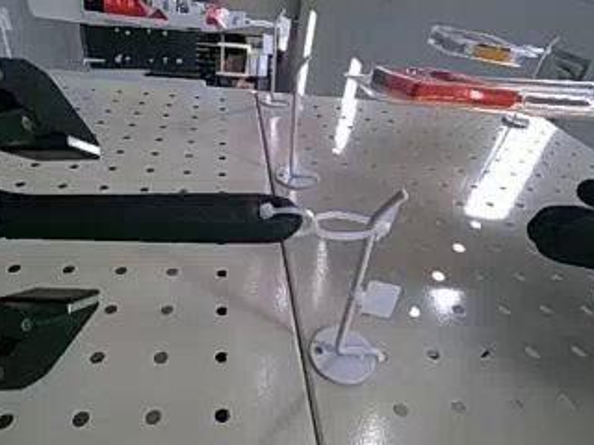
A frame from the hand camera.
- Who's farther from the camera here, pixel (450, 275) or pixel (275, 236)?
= pixel (450, 275)
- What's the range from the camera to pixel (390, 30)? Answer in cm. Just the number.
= 294.9
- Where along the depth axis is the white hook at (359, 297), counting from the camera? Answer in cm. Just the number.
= 17.2
